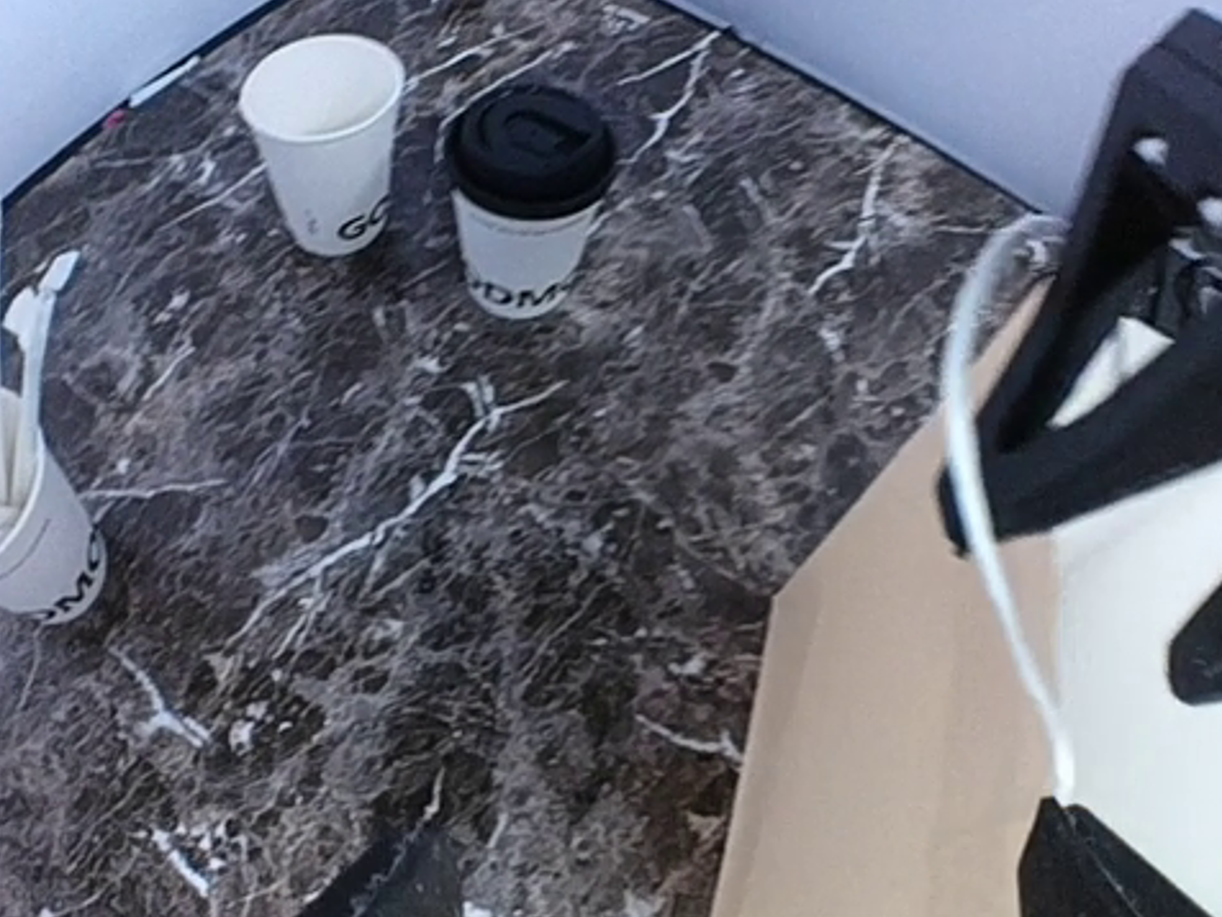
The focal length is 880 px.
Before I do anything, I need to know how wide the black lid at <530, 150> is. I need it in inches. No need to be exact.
3 inches.
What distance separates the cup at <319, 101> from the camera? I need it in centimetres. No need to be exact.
43 centimetres.
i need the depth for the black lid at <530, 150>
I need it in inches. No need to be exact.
16 inches.
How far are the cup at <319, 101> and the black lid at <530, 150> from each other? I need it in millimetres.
137 millimetres.
